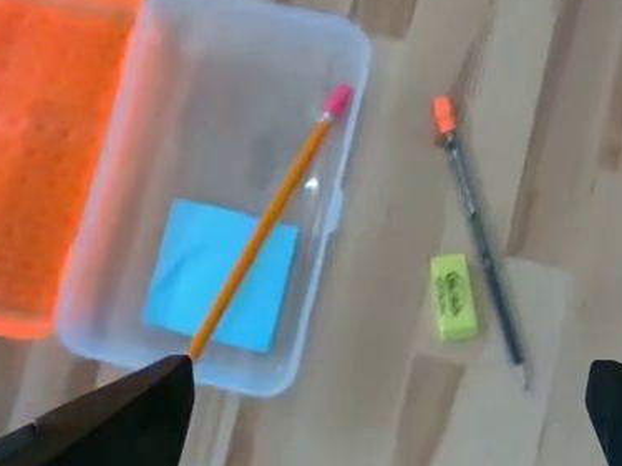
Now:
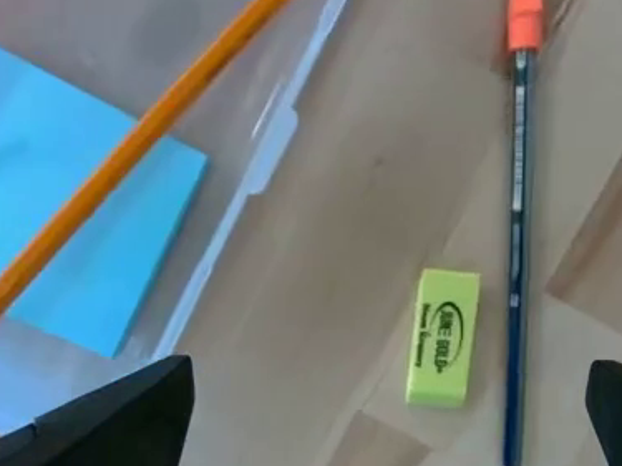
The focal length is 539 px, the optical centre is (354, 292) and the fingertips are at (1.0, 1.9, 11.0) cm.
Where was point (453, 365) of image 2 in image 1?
[464, 308]
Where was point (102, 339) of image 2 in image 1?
[259, 342]
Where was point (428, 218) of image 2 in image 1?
[425, 230]
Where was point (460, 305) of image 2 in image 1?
[458, 272]
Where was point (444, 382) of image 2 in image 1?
[461, 320]
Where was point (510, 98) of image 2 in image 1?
[450, 157]
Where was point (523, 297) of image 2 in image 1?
[492, 261]
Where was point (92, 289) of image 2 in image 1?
[251, 313]
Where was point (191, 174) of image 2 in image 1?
[292, 238]
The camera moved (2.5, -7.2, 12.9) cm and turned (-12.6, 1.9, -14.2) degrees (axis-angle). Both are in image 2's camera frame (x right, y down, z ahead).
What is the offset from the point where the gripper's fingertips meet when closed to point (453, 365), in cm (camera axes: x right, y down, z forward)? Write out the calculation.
In image 1: (464, 308)
Lens distortion: small
Without the rotation = (464, 308) rotated by (12.6, -1.9, 14.2) degrees = (454, 214)
Disparity in y = 214 − 365 = -151 px
Pixels from centre = 214 − 292 = -78 px
Depth = (focal length × move down − pixels from centre × move ahead) ÷ disparity = (539 × (-7.2) − (-78) × 12.9) ÷ (-151) = (-3880.8 − (-1006.2)) ÷ (-151) = -2874.6 ÷ (-151) = 19.0 cm
Right of the camera = (x − centre x) × depth ÷ focal length = (453 − 354) × 19.0 ÷ 539 = 3.5 cm
Down from the camera = (y − centre y) × depth ÷ focal length = (365 − 292) × 19.0 ÷ 539 = 2.6 cm
From the fingertips = (right, down, depth) − fingertips = (3.5, 2.6, 19.0) − (1.0, 1.9, 11.0) = (2.5, 0.7, 8.0) cm
Between the fingers? no
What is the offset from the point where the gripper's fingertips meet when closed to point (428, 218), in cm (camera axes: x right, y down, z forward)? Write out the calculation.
In image 1: (425, 230)
Lens distortion: small
Without the rotation = (425, 230) rotated by (12.6, -1.9, 14.2) degrees = (439, 125)
Disparity in y = 125 − 218 = -93 px
Pixels from centre = 125 − 292 = -167 px
Depth = (focal length × move down − pixels from centre × move ahead) ÷ disparity = (539 × (-7.2) − (-167) × 12.9) ÷ (-93) = (-3880.8 − (-2154.3)) ÷ (-93) = -1726.5 ÷ (-93) = 18.6 cm
Right of the camera = (x − centre x) × depth ÷ focal length = (428 − 354) × 18.6 ÷ 539 = 2.6 cm
Down from the camera = (y − centre y) × depth ÷ focal length = (218 − 292) × 18.6 ÷ 539 = -2.6 cm
From the fingertips = (right, down, depth) − fingertips = (2.6, -2.6, 18.6) − (1.0, 1.9, 11.0) = (1.6, -4.5, 7.6) cm
Between the fingers? no
